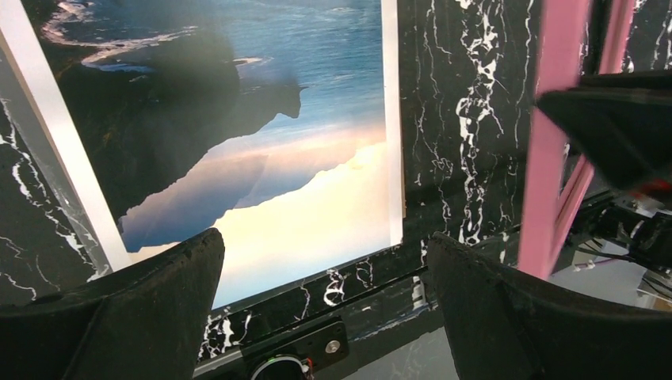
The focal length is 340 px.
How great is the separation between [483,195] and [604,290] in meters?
0.503

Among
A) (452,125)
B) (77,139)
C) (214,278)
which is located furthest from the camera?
(452,125)

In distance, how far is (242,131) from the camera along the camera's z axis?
0.989 feet

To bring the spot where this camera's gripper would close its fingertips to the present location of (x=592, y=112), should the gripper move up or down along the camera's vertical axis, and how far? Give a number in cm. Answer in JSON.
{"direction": "up", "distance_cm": 6.9}

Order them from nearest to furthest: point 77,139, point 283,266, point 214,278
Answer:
1. point 214,278
2. point 77,139
3. point 283,266

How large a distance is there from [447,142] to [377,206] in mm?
115

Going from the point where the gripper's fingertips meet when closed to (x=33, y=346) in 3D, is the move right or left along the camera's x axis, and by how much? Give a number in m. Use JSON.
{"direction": "left", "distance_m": 0.045}

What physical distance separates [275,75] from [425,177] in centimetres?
21.6

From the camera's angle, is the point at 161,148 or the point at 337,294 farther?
the point at 337,294

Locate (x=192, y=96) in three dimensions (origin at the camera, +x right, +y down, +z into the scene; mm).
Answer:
(-111, -78, 276)

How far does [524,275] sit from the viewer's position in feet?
0.308

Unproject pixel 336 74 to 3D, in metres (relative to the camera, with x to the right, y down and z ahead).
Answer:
(0.006, -0.110, 0.317)

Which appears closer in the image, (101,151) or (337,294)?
(101,151)

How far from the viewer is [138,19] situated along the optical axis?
24.4 centimetres

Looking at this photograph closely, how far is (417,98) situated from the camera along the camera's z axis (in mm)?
368

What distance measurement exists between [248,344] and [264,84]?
290mm

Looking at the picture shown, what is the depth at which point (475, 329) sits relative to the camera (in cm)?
10.0

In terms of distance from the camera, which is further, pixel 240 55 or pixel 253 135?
pixel 253 135

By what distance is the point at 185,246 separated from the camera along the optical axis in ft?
0.381

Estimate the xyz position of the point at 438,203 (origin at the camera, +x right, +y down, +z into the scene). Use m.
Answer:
(0.138, 0.012, 0.435)

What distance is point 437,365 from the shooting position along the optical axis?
57.0 cm

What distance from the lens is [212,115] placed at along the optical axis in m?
0.287

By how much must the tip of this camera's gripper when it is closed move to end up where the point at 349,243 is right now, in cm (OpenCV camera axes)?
(2.5, 4.0, 24.6)

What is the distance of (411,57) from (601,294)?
2.364 feet

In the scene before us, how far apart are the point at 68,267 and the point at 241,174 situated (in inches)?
6.46

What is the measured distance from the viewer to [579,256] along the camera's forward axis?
0.626m

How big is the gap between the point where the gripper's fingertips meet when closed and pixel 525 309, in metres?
0.088
